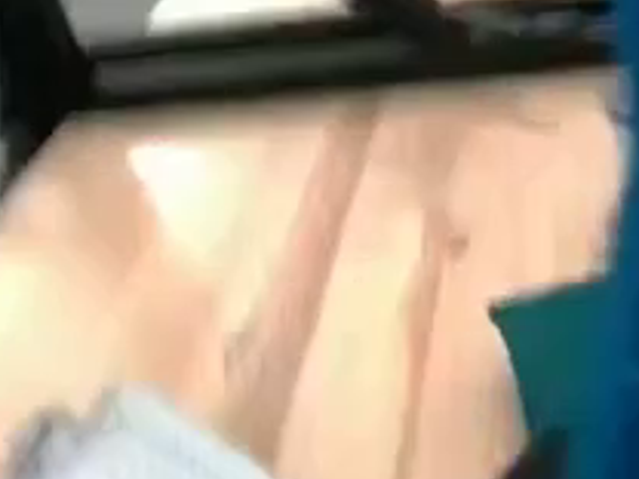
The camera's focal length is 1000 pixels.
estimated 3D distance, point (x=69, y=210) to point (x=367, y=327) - 20.0 cm
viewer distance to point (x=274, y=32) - 61.1 cm
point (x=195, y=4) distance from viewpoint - 69.8 cm
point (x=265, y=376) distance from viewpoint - 38.8 cm
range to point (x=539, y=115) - 50.0 cm
